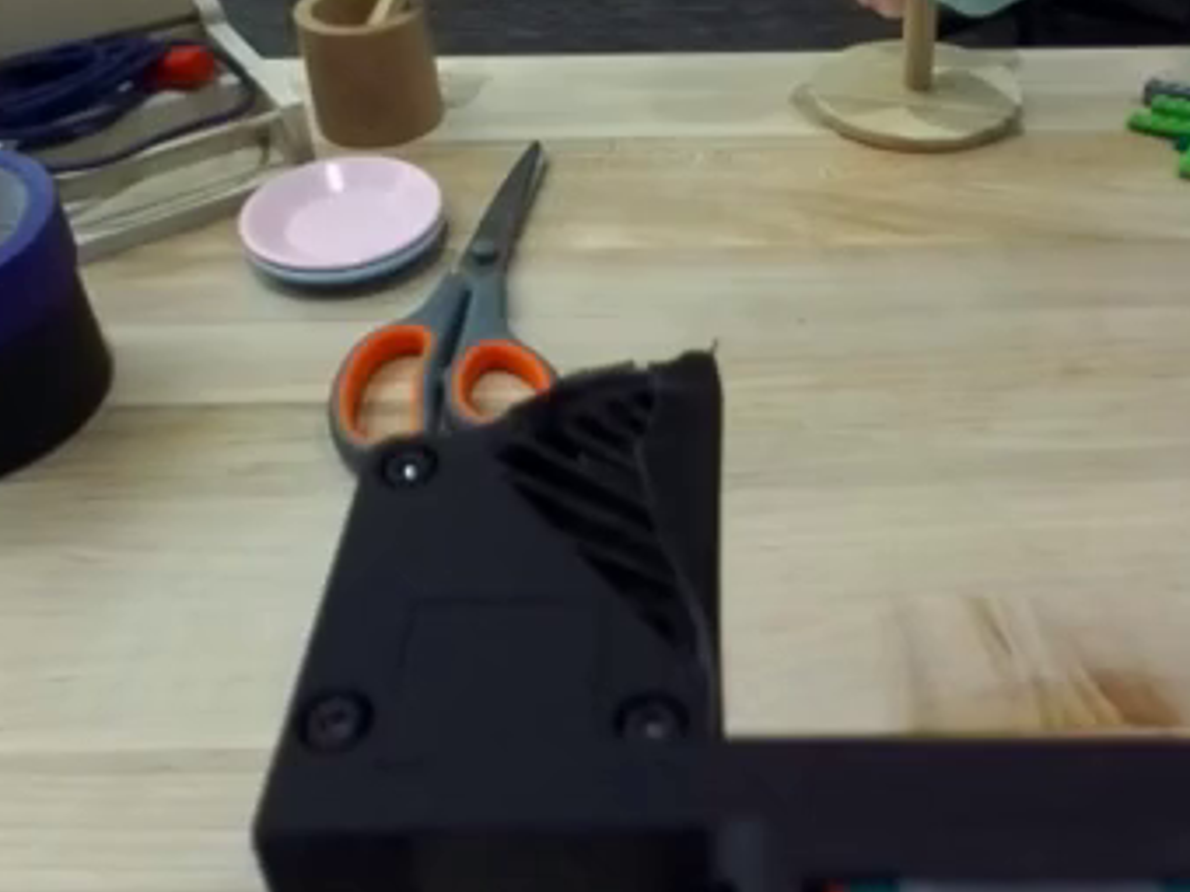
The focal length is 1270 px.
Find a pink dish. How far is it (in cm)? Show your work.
Position in the image: (337, 211)
Opposite edges: (238, 220), (437, 207)
Span in pixels = sqrt((437 - 238)^2 + (220 - 207)^2) = 199 px
Actual span: about 7.8 cm
Distance = focal length * actual span / span in pixels = 1270 * 7.8 / 199 = 49.8 cm
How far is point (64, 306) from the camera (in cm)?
41.7
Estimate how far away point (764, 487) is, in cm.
40.9
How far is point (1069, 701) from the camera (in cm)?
34.5
